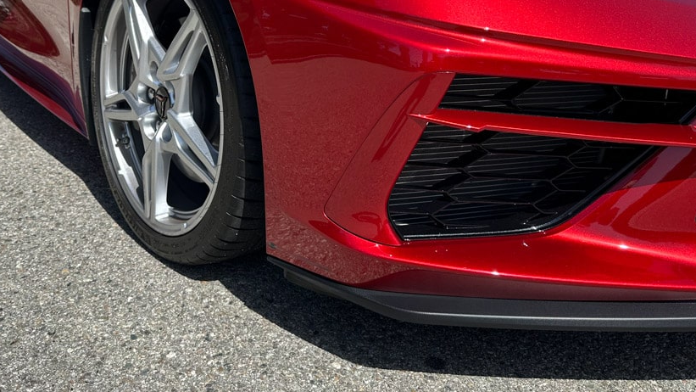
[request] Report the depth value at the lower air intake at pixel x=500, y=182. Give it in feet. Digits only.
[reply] 5.3
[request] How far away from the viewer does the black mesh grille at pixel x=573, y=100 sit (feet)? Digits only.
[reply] 5.0
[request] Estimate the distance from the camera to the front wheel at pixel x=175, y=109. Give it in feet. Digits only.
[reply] 6.5
